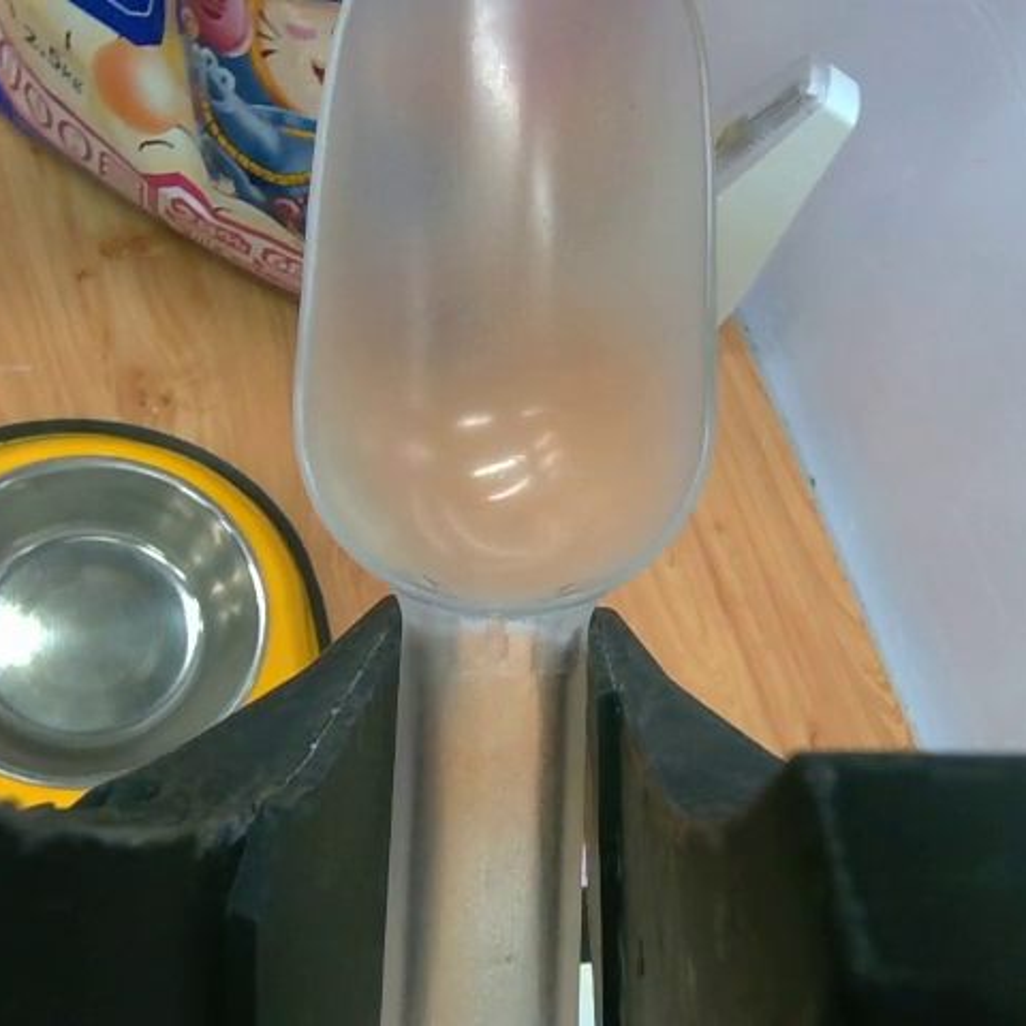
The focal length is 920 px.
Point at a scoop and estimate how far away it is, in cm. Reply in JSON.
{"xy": [507, 351], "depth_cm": 13.3}
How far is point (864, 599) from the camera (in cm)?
66.4
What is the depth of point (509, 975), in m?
0.120
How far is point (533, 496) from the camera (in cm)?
13.3
